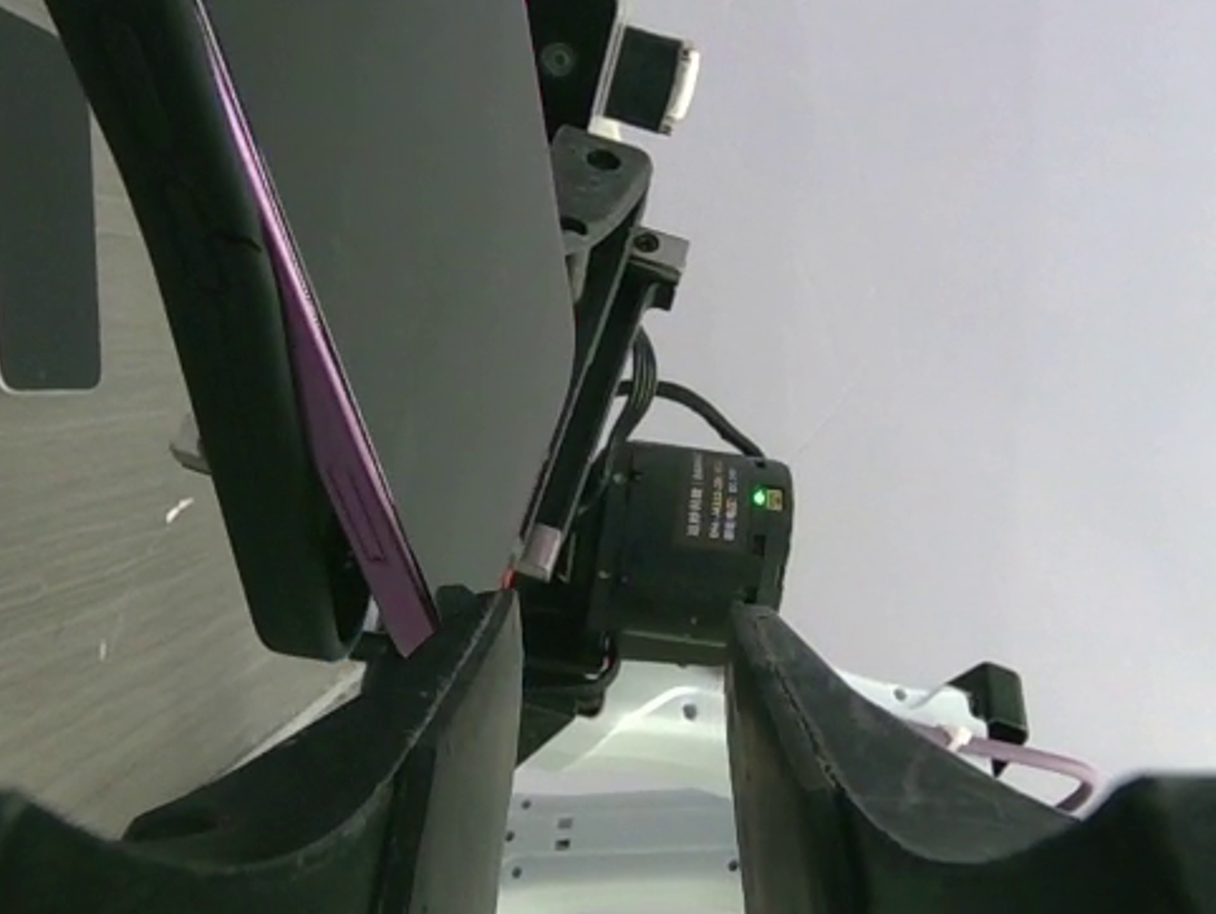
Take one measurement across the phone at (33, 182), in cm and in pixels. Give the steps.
Physical span ≈ 14.4 cm
Endpoints: (27, 22), (41, 392)
Apparent span = sqrt((41 - 27)^2 + (392 - 22)^2) = 370 px
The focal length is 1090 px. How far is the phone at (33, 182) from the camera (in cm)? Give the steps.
Distance = focal length * physical span / apparent span = 1090 * 14.4 / 370 = 42.4 cm
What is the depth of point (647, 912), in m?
0.53
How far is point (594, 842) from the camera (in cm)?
52.7
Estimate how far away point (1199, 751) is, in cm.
84.3
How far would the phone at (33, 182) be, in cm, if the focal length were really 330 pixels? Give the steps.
Distance = focal length * physical span / apparent span = 330 * 14.4 / 370 = 12.8 cm
